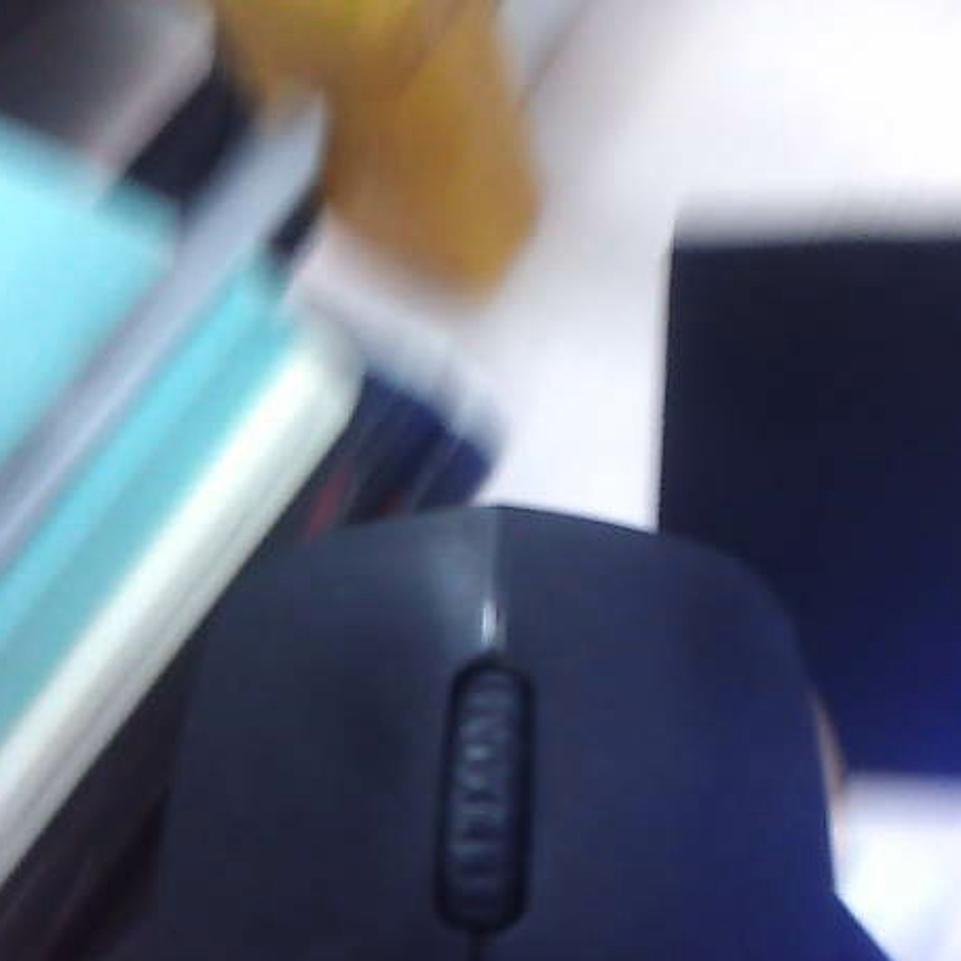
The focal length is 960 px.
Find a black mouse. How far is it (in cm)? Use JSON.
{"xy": [507, 763], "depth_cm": 7.5}
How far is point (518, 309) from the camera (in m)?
0.397
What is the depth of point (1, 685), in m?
0.263
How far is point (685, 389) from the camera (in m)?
0.372
